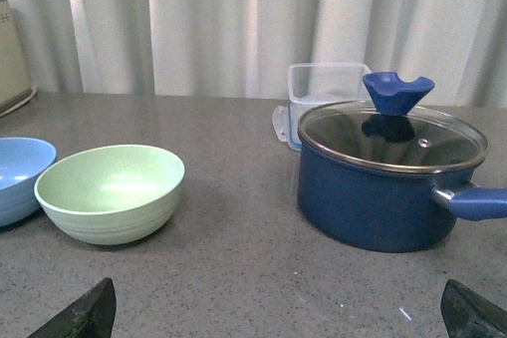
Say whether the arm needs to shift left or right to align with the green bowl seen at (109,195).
left
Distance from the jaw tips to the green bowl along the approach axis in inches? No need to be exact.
12
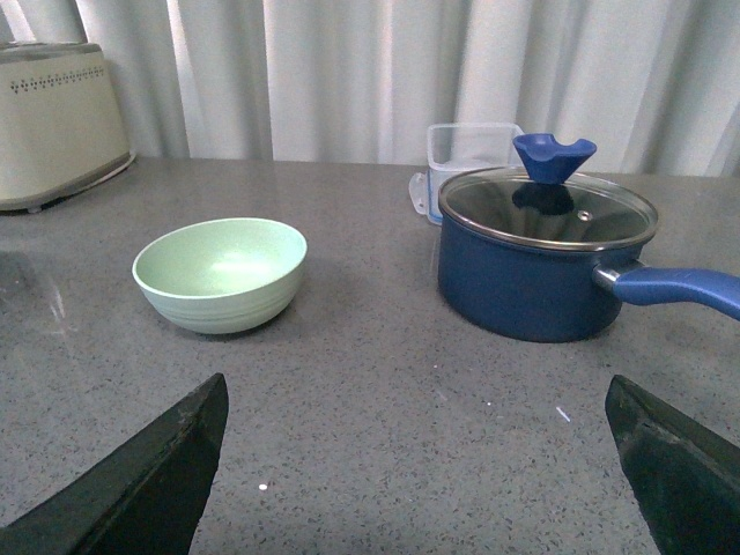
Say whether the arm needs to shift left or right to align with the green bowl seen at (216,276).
left
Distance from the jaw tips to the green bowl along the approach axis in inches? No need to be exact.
12
